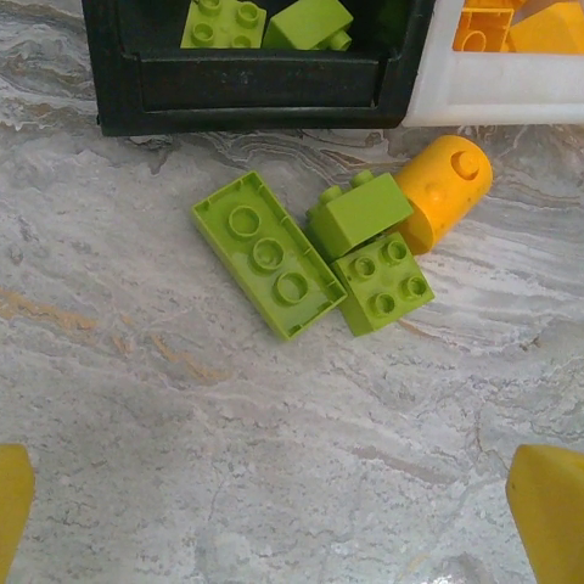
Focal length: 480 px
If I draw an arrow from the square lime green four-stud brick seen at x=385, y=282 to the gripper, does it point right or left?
left

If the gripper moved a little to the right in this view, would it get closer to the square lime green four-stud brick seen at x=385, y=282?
yes

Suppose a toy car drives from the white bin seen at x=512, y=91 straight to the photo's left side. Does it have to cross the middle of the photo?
yes

